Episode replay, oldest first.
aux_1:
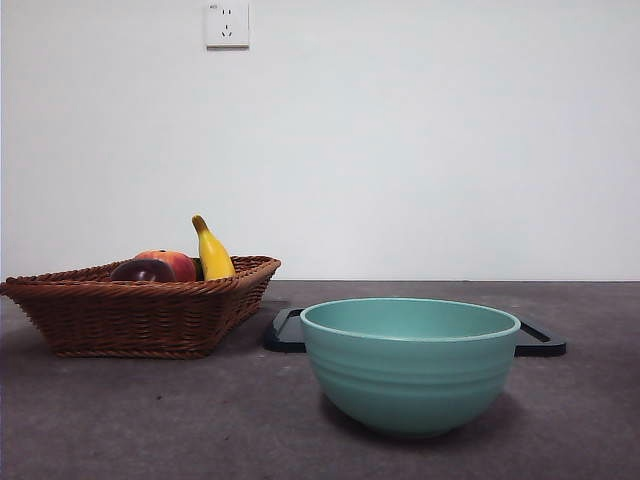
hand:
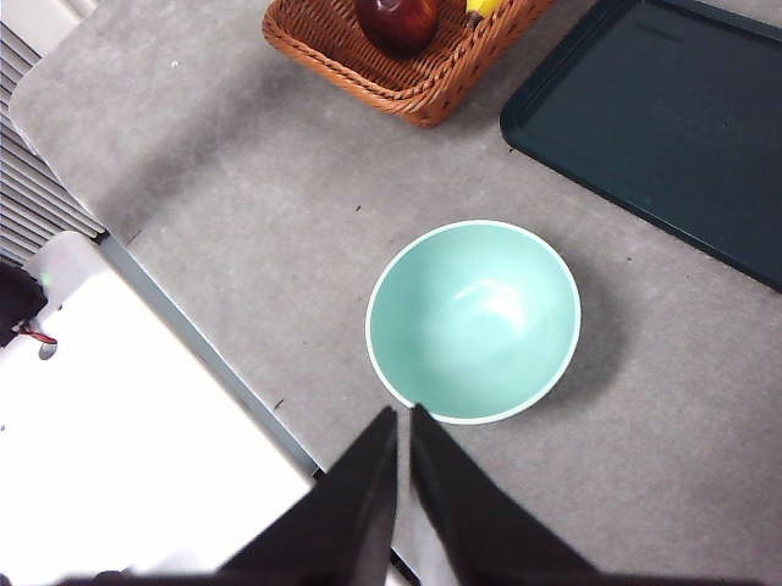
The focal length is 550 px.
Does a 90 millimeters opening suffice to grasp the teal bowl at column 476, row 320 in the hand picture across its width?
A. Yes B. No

B

